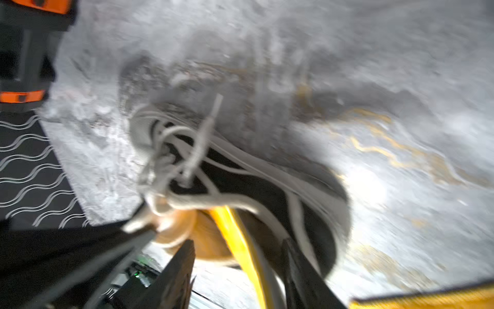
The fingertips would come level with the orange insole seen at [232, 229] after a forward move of 1.0 in.
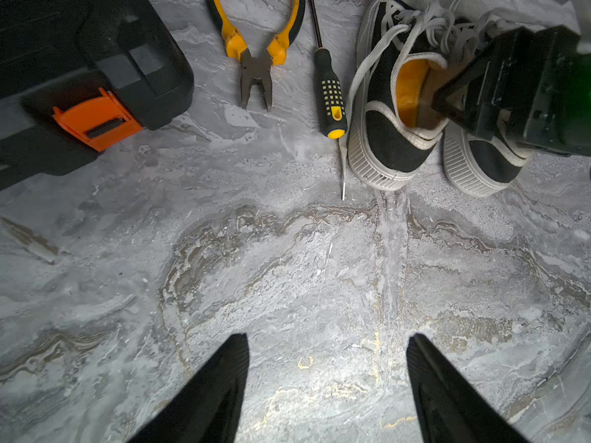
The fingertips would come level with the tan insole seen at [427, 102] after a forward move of 9.0 in.
